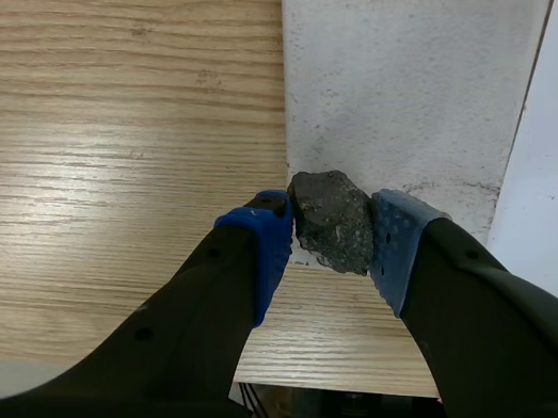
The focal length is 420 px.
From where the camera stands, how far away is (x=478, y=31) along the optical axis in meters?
0.093

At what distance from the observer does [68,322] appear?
17.9 cm

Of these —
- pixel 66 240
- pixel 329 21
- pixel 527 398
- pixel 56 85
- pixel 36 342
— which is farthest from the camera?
pixel 36 342

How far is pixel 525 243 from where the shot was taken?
0.434 ft

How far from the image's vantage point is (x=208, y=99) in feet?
0.401

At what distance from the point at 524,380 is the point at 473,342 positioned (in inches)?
0.59

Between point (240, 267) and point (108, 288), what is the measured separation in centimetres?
9.0

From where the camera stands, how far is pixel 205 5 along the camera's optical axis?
109 mm

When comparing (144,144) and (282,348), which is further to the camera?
(282,348)

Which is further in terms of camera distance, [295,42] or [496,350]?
[295,42]

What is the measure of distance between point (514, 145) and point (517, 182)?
12 millimetres

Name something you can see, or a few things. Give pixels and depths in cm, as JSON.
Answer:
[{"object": "white streak plate", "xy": [408, 66], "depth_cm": 9.9}, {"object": "dark grey mineral", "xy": [332, 220], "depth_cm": 11.9}]

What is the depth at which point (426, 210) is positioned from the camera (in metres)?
0.106

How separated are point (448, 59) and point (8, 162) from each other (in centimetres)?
13.9

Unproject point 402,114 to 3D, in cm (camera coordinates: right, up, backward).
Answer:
(3.1, 2.4, -10.5)

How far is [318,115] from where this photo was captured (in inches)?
4.23

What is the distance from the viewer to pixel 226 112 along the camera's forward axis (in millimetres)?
123

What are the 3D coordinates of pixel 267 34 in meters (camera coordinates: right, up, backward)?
(-0.003, 0.046, -0.111)
